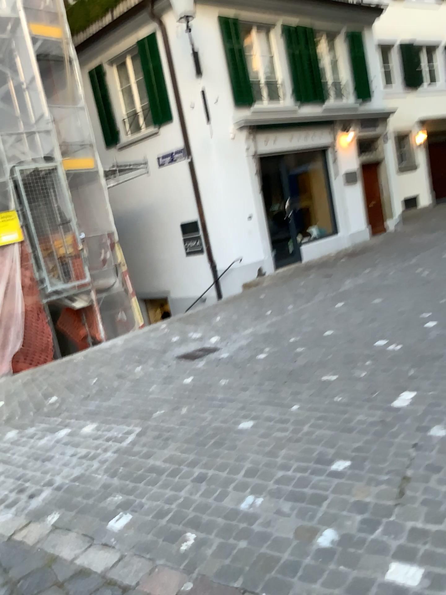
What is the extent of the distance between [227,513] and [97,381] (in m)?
2.88

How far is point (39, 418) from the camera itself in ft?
13.9

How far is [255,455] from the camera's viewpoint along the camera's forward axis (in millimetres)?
2818

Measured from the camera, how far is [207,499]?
98.0 inches

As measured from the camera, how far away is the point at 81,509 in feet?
8.72

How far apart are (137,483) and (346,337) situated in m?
2.63

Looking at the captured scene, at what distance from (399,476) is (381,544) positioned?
18.7 inches

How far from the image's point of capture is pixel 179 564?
2082 millimetres

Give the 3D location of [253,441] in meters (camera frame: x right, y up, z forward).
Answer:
(0.19, -0.91, 2.99)

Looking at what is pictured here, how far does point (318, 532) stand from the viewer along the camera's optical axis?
2.07 meters

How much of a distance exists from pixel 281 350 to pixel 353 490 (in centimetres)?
249

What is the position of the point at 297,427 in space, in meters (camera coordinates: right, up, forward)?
(0.47, -0.85, 3.06)

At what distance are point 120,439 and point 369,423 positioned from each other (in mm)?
1697

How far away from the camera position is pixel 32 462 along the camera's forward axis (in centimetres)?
340

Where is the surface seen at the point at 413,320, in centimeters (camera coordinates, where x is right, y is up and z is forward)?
(184, -29, 475)

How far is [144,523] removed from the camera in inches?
95.0

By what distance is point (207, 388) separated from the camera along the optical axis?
13.6ft
